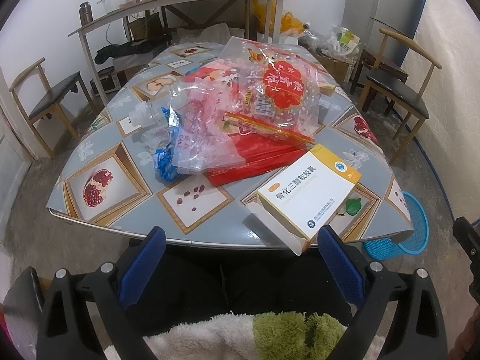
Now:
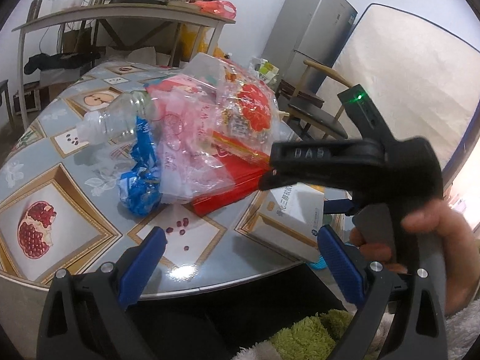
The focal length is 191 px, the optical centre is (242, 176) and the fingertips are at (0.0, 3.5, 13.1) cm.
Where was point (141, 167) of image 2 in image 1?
[170, 145]
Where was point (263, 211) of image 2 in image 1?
[262, 191]
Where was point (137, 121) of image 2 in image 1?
[163, 110]
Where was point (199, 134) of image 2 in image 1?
[212, 117]
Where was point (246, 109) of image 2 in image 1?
[270, 87]
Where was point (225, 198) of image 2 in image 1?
[242, 172]
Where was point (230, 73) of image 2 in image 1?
[256, 54]
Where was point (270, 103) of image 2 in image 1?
[305, 78]
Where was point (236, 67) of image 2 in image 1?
[270, 46]
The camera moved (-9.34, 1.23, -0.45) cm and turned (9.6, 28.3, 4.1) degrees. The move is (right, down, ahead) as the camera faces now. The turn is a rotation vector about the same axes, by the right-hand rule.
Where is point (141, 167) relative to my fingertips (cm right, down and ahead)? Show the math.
Same point in image 1: (170, 145)
Lens distortion: large, but it has little effect on this depth
Without the rotation = (170, 145) rotated by (-9.6, -28.3, -4.1) degrees = (23, 184)
Shift in x = 23 - 141 = -118 px
Pixels from centre = 23 - 242 = -219 px
Depth = (focal length * move right - pixels from centre * move ahead) / shift = (191 * (-9.34) - (-219) * (-0.45)) / (-118) = (-1783.94 - 98.55) / (-118) = -1882.49 / (-118) = 16.0 cm
Right of the camera ≈ -9.5 cm
Down from the camera ≈ -0.8 cm
Offset = (right, down, depth) - fingertips = (-9.5, -0.8, 16.0) - (0.0, 3.5, 13.1) = (-9.5, -4.3, 2.9) cm
Is that point where the fingertips would close? no
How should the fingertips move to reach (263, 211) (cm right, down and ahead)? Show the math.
Same point in image 1: (262, 191)
Lens distortion: small
Without the rotation = (262, 191) rotated by (-9.6, -28.3, -4.1) degrees = (165, 229)
Shift in x = 165 - 263 = -98 px
Pixels from centre = 165 - 242 = -77 px
Depth = (focal length * move right - pixels from centre * move ahead) / shift = (191 * (-9.34) - (-77) * (-0.45)) / (-98) = (-1783.94 - 34.65) / (-98) = -1818.59 / (-98) = 18.6 cm
Right of the camera = (x - centre x) * depth / focal length = (263 - 242) * 18.6 / 191 = 2.0 cm
Down from the camera = (y - centre y) * depth / focal length = (211 - 176) * 18.6 / 191 = 3.4 cm
Offset = (right, down, depth) - fingertips = (2.0, 3.4, 18.6) - (0.0, 3.5, 13.1) = (2.0, -0.1, 5.5) cm
Is that point where the fingertips would close? no
